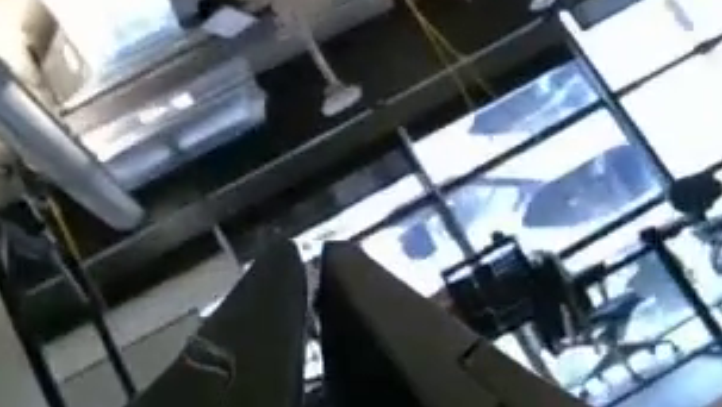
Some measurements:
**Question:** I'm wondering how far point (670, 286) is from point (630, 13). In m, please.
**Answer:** 1.462 m

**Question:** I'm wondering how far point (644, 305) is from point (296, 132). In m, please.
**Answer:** 1.951 m

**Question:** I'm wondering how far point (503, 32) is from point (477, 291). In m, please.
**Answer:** 1.439 m

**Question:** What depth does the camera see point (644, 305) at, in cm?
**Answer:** 395.6 cm

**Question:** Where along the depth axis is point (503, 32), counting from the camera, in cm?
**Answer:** 436.9 cm

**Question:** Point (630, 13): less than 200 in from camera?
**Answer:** Yes

